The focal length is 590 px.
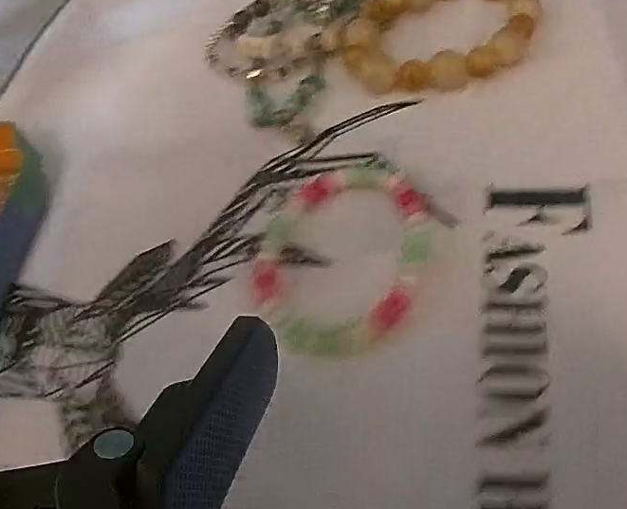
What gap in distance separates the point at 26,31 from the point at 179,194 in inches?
7.81

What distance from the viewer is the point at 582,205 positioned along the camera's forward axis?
0.478 ft

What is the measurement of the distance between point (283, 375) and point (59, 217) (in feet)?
0.361

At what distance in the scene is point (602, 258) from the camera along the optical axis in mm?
136

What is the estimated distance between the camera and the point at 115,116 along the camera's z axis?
224 mm

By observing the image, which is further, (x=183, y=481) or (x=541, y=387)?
(x=541, y=387)

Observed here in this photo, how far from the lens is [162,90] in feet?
0.730

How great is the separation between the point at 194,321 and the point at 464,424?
0.253 feet

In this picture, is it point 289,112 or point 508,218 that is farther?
point 289,112

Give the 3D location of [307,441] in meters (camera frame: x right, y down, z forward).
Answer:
(-0.003, 0.044, 0.135)

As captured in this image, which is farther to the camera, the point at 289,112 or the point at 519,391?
the point at 289,112

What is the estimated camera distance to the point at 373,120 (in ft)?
0.599

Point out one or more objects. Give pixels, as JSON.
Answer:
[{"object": "pink-and-green bracelet", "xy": [351, 260]}]

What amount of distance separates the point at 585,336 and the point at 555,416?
0.021 meters

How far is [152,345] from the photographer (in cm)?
16.2

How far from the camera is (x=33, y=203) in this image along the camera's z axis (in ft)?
0.653

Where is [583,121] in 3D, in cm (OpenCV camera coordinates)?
(8.1, -3.9, 16.0)

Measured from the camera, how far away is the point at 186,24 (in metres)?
0.246
